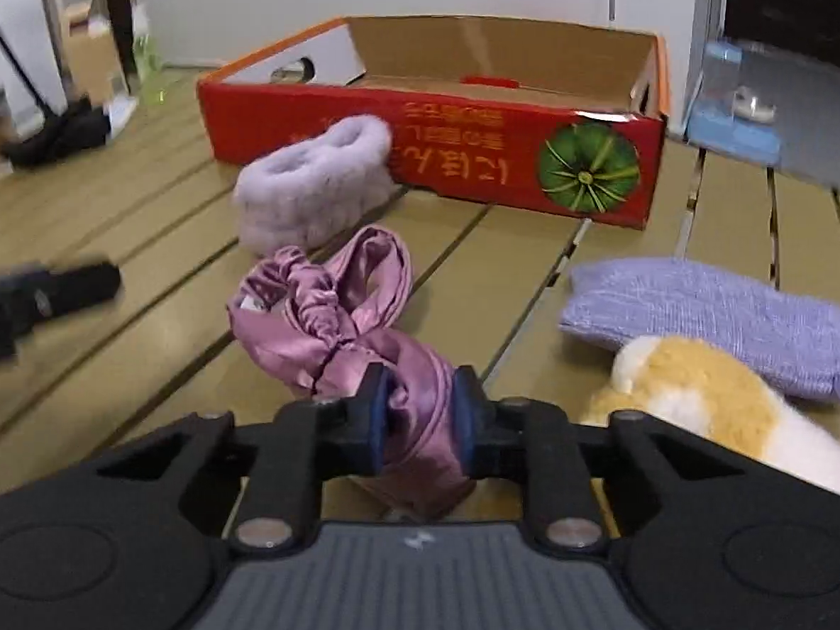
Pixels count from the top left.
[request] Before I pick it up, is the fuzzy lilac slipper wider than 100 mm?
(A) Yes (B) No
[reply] (B) No
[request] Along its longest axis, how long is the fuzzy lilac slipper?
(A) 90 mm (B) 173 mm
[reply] (A) 90 mm
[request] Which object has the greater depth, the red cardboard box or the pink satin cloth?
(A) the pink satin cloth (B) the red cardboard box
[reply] (B) the red cardboard box
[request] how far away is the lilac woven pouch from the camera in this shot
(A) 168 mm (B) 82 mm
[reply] (A) 168 mm
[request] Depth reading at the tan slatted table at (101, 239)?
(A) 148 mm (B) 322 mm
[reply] (B) 322 mm
